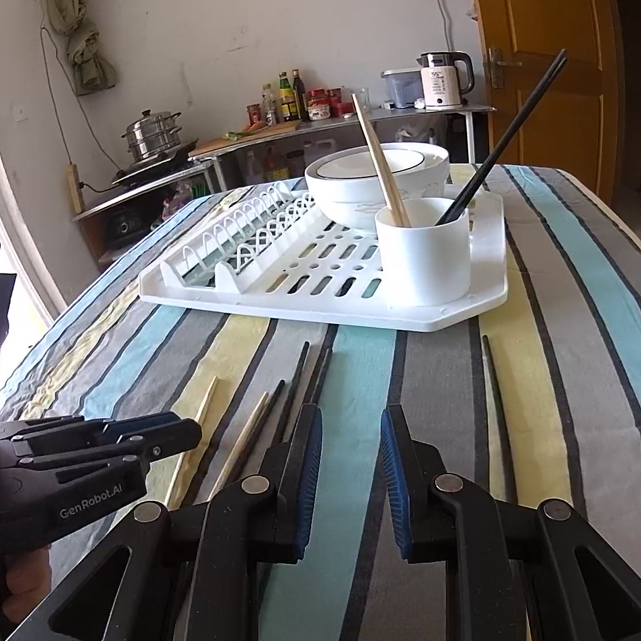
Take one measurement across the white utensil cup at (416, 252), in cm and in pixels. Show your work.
Physical size ≈ 6.4 cm
Edges: (380, 255), (469, 248)
Apparent size = √((469 − 380)² + (255 − 248)²) = 89 px
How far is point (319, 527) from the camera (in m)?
0.153
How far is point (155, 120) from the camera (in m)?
1.190
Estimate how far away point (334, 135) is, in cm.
152.5
